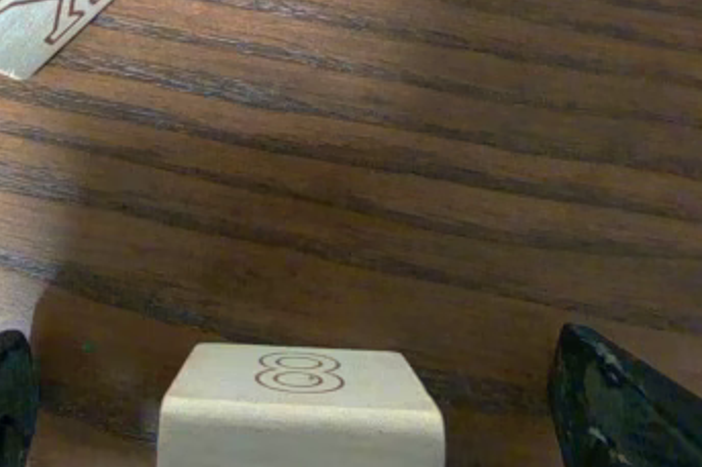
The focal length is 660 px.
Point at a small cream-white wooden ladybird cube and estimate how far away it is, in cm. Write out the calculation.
Position in the image: (301, 427)
Edges: (160, 430), (441, 430)
Size in the image = 441 - 160 = 281 px
Real size ~ 2.9 cm
Depth = focal length * real size / size in the image = 660 * 2.9 / 281 = 6.8 cm
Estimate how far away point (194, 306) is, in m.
0.10
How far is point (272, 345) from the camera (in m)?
0.10
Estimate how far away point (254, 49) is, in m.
0.10
